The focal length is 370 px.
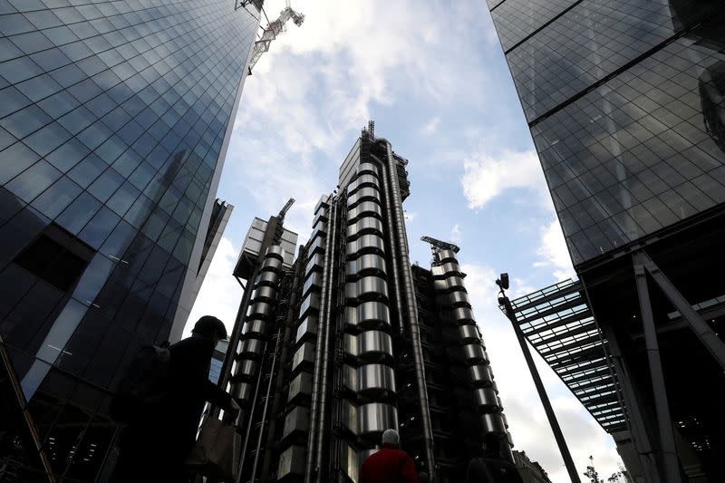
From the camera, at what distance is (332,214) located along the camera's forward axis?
4712 centimetres

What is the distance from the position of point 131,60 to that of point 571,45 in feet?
139

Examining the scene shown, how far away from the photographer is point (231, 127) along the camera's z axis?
133ft

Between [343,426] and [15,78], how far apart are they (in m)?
29.7

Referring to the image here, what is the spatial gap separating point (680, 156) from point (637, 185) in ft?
9.60

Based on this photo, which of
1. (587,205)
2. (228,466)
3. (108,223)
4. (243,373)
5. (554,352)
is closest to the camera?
(228,466)

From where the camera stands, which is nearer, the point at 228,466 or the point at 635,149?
the point at 228,466

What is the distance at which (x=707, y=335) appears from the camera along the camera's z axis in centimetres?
1698

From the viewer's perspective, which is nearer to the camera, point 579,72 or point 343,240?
point 579,72

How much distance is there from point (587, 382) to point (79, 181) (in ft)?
140

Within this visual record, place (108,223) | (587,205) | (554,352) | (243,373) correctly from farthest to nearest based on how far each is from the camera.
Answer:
(243,373) > (554,352) > (587,205) > (108,223)

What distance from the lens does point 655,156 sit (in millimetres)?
24656

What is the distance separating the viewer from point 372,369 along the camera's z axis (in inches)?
1141

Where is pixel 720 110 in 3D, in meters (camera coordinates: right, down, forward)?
(22.84, -8.39, 23.84)

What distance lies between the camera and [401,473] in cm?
538

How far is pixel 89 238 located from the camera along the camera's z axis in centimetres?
2027

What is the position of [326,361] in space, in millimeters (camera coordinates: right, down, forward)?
(-3060, 10226, 31906)

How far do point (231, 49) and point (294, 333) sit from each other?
38915 millimetres

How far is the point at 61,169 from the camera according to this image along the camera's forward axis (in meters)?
20.1

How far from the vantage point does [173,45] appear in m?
36.5

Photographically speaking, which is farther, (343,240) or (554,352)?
(343,240)

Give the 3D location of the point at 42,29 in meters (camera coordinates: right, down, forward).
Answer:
(-19.84, -13.13, 23.11)

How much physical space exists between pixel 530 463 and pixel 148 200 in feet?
185
